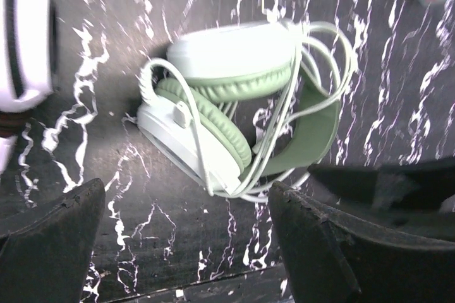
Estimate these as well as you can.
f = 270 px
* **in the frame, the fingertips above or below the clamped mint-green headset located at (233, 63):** below
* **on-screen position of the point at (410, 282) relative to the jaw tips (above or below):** below
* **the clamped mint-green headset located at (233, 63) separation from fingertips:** 3.6 inches
